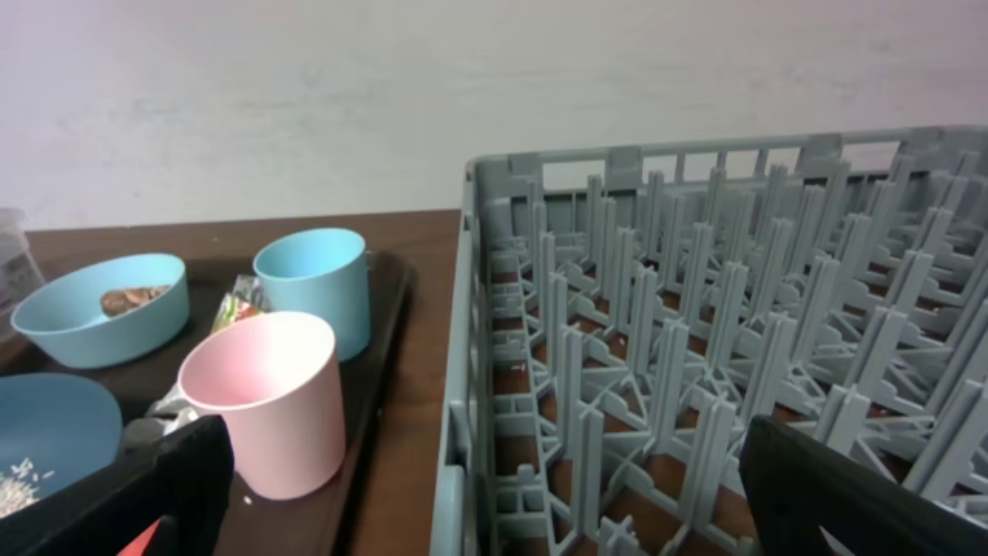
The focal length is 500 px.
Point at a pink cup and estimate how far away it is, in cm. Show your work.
Pixel: (258, 376)
Endpoints: (231, 325), (334, 471)
Span in the image = sqrt((334 - 231)^2 + (471 - 325)^2) = 179 px
Physical span: about 10.0 cm
Distance = focal length * physical span / span in the image = 500 * 10.0 / 179 = 27.9 cm
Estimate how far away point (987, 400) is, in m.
0.210
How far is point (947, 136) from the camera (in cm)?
45.8
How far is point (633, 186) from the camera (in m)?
0.480
